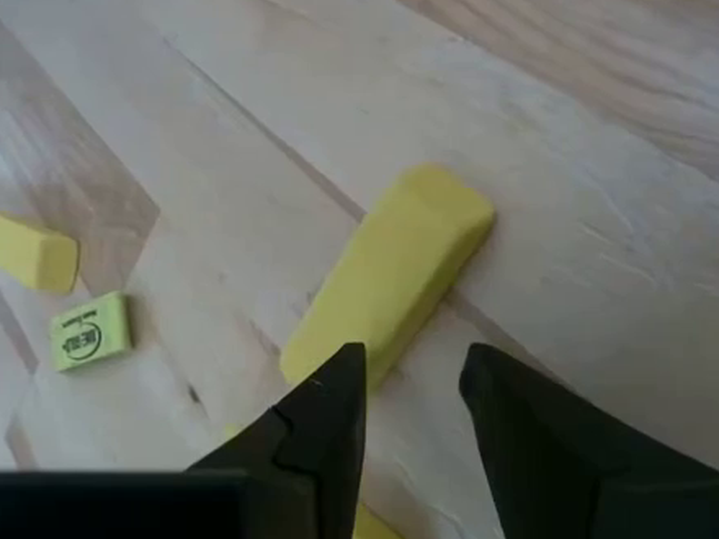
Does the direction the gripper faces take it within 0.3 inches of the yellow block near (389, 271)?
no
